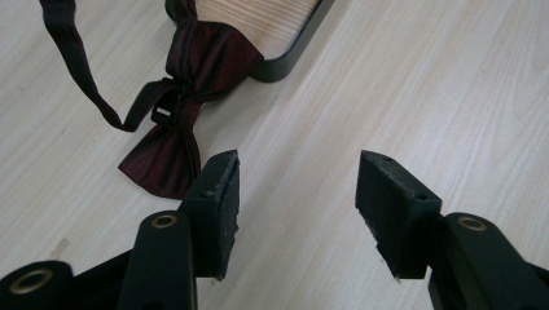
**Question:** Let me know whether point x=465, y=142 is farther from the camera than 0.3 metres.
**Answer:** No.

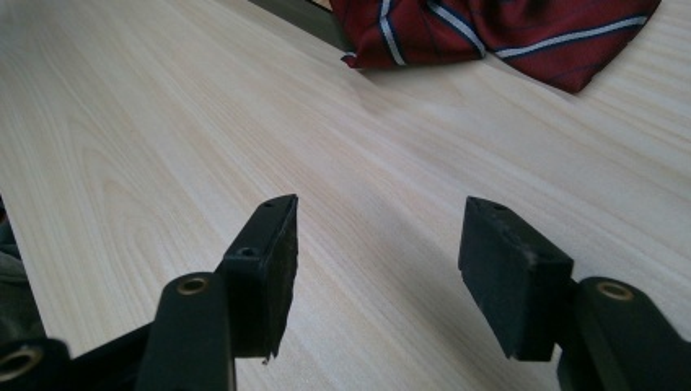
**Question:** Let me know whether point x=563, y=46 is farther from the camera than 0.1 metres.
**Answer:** Yes.

